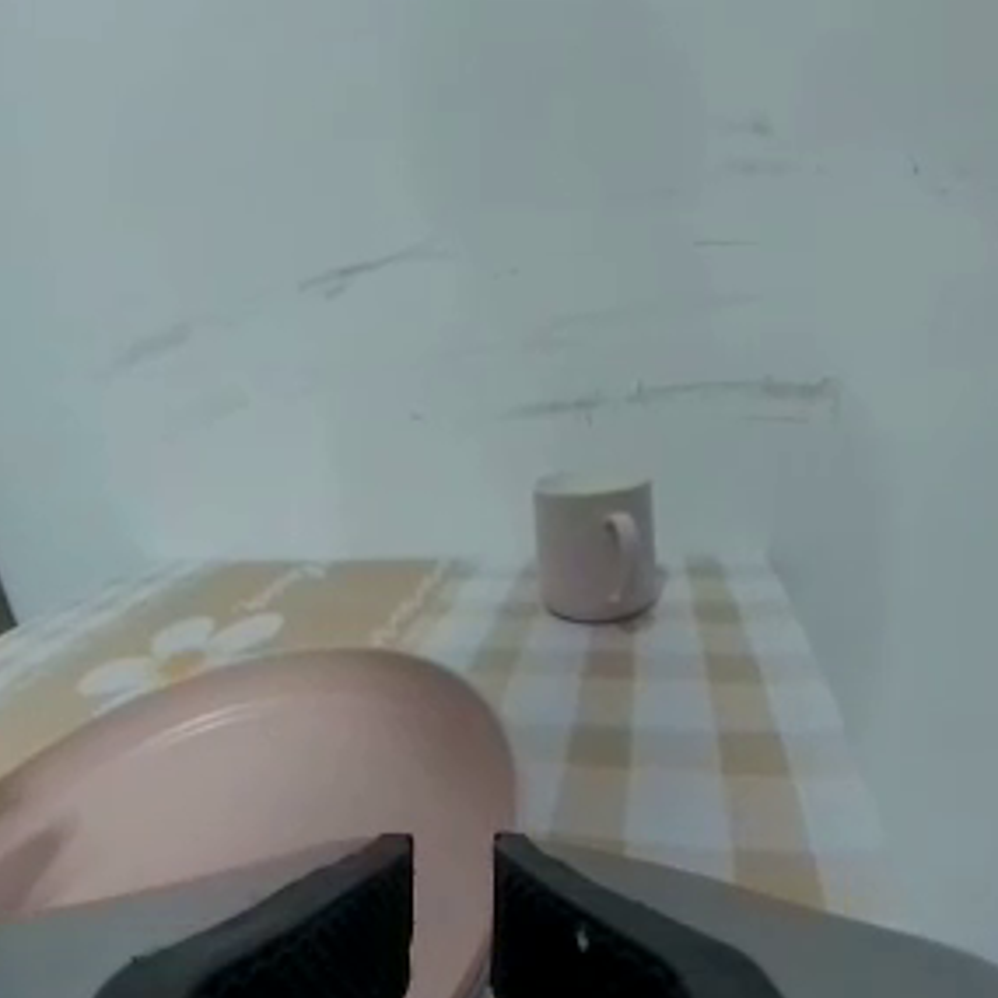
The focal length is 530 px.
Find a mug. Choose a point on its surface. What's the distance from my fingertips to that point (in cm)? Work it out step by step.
Where the fingertips would meet: at (409, 830), depth ≈ 10.7 cm
Mug: at (590, 530), depth ≈ 32.9 cm
Ahead = object depth − fingertip depth = 32.9 − 10.7 = 22.2 cm
Right of the fingertips ≈ 10.1 cm
Down from the fingertips ≈ -8.6 cm
Distance = √(ahead² + right² + down²) = √(22.2² + 10.1² + (-8.6)²) = 25.9 cm
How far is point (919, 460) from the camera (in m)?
0.336
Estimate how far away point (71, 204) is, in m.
0.537
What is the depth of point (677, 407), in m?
0.400
